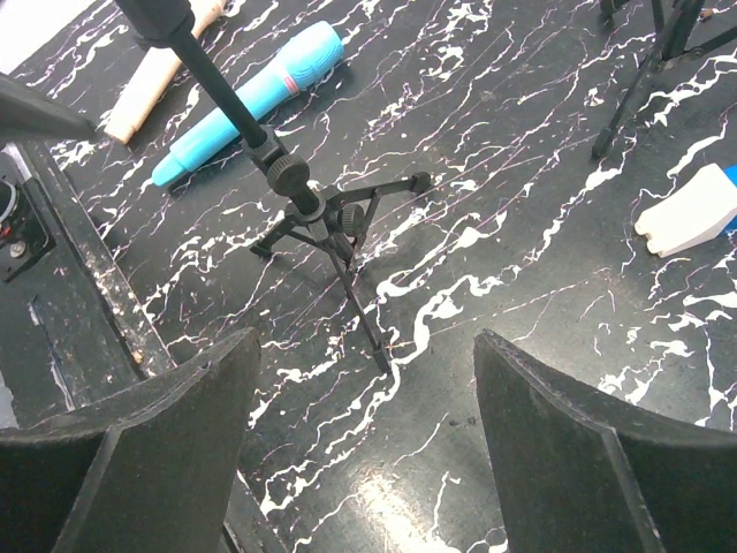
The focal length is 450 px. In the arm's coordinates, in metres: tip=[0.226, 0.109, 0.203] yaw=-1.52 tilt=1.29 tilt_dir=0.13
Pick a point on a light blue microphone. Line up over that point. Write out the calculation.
Light blue microphone: pixel (311, 52)
Where the gripper would land: (439, 415)
Gap right in the picture ≈ -0.098 m
Gap up in the picture ≈ 0.338 m
Picture right, in the arm's axes = (cos(yaw), sin(yaw)) = (cos(-1.52), sin(-1.52)) = (0.051, -0.999)
Picture up, in the arm's axes = (-sin(yaw), cos(yaw)) = (0.999, 0.051)
Move = gap right * picture right + gap up * picture up = -0.098 * (0.051, -0.999) + 0.338 * (0.999, 0.051) = (0.333, 0.115) m
Goal = tip + move = (0.226, 0.109) + (0.333, 0.115) = (0.559, 0.224) m
Length of the move = sqrt(0.333^2 + 0.115^2) = 0.352 m
Lined up before moving (within 0.02 m)? 0.352 >= 0.02, so no
